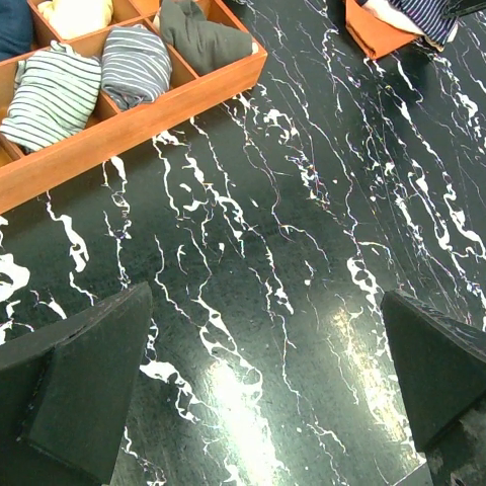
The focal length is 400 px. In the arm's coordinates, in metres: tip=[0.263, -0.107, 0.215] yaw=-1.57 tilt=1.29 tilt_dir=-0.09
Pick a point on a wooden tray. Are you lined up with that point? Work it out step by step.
Wooden tray: pixel (14, 177)
Spot straight below the gripper: (193, 362)
Error right in the image ≈ -0.153 m
Error up in the image ≈ 0.121 m
Image right, in the arm's axes = (cos(yaw), sin(yaw)) = (cos(-1.57), sin(-1.57)) = (0.001, -1.000)
Image up, in the arm's axes = (-sin(yaw), cos(yaw)) = (1.000, 0.001)
Move = error right * image right + error up * image up = -0.153 * (0.001, -1.000) + 0.121 * (1.000, 0.001) = (0.121, 0.153) m
Target = tip + move = (0.263, -0.107) + (0.121, 0.153) = (0.384, 0.046) m
Distance to move = sqrt(0.121^2 + 0.153^2) = 0.195 m
Lined up (within 0.02 m)? 0.195 >= 0.02, so no
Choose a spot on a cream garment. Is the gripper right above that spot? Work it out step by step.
Cream garment: pixel (73, 19)
Spot straight below the gripper: (193, 362)
Error right in the image ≈ -0.146 m
Error up in the image ≈ 0.293 m
Image right, in the arm's axes = (cos(yaw), sin(yaw)) = (cos(-1.57), sin(-1.57)) = (0.001, -1.000)
Image up, in the arm's axes = (-sin(yaw), cos(yaw)) = (1.000, 0.001)
Move = error right * image right + error up * image up = -0.146 * (0.001, -1.000) + 0.293 * (1.000, 0.001) = (0.293, 0.146) m
Target = tip + move = (0.263, -0.107) + (0.293, 0.146) = (0.556, 0.039) m
Distance to move = sqrt(0.293^2 + 0.146^2) = 0.327 m
Lined up (within 0.02 m)? 0.327 >= 0.02, so no
